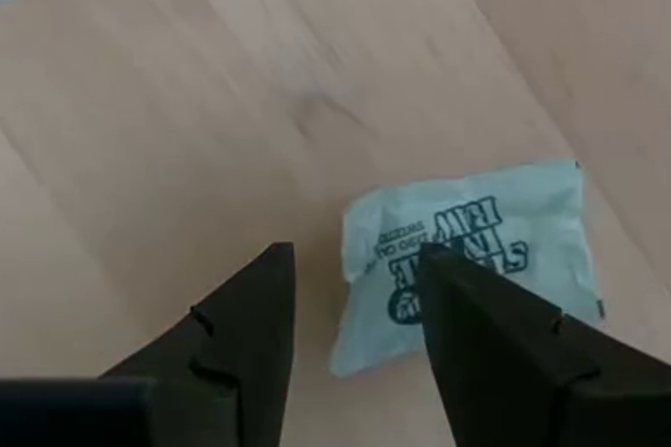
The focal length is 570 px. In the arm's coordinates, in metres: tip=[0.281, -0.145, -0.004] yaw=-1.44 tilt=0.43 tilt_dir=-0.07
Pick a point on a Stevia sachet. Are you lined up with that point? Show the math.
Stevia sachet: at (538, 221)
Spot straight below the gripper: (350, 265)
Gap right in the image ≈ 0.040 m
Gap up in the image ≈ 0.009 m
Image right, in the arm's axes = (cos(yaw), sin(yaw)) = (cos(-1.44), sin(-1.44)) = (0.130, -0.991)
Image up, in the arm's axes = (-sin(yaw), cos(yaw)) = (0.991, 0.130)
Move = gap right · image right + gap up · image up = 0.040 · (0.130, -0.991) + 0.009 · (0.991, 0.130) = (0.014, -0.038) m
New position = tip + move = (0.281, -0.145) + (0.014, -0.038) = (0.295, -0.183) m
Length of the move = √(0.014² + (-0.038)²) = 0.040 m
Lined up (within 0.02 m)? 0.040 ≥ 0.02, so no
